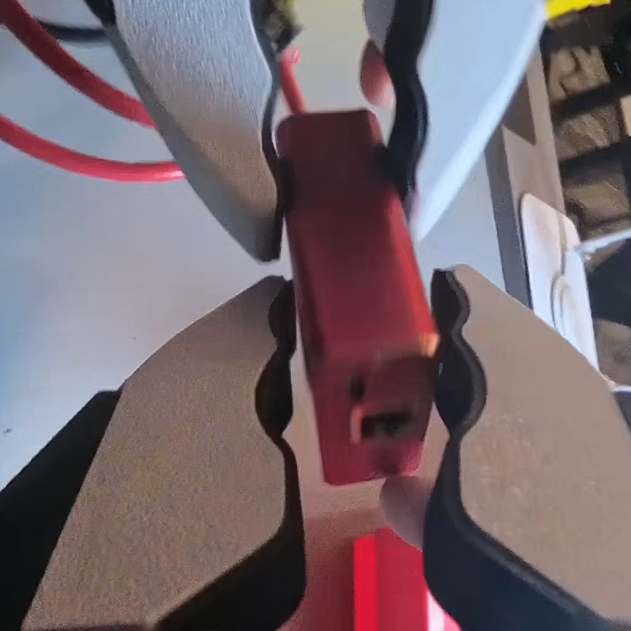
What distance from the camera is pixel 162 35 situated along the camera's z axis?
0.10 metres

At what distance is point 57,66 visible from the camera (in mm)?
151

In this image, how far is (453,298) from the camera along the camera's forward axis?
11.4 centimetres

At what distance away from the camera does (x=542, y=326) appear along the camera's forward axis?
0.10 metres

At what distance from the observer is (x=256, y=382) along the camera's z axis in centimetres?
9.6

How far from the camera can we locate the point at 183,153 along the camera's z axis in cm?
11.6

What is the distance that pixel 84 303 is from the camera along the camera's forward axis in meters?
0.21

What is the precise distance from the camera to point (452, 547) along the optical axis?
70mm

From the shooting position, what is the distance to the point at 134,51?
4.00 inches
